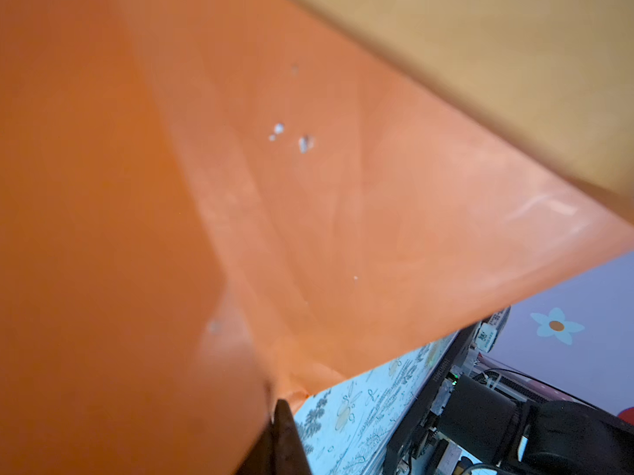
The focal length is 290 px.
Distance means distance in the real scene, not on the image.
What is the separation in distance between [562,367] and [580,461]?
375 mm

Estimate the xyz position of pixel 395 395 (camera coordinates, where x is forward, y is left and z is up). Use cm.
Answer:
(23.0, -5.7, -11.3)

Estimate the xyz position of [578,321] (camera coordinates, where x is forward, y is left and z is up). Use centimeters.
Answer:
(52.3, -40.1, -12.3)

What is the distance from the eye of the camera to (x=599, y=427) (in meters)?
0.264

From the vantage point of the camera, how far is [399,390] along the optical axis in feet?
0.766

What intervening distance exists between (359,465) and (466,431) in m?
0.136

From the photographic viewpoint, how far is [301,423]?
0.115 metres

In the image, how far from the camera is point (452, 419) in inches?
12.09

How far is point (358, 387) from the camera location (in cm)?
15.2

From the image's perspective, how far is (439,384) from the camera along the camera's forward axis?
1.035 feet

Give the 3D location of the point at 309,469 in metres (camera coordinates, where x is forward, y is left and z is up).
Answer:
(0.064, 0.002, -0.049)

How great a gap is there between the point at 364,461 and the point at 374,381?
0.099 m

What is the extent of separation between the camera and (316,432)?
13.0cm

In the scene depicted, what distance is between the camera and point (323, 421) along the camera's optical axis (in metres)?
0.132

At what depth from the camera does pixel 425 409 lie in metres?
0.299

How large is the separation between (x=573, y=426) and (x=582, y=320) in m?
0.325
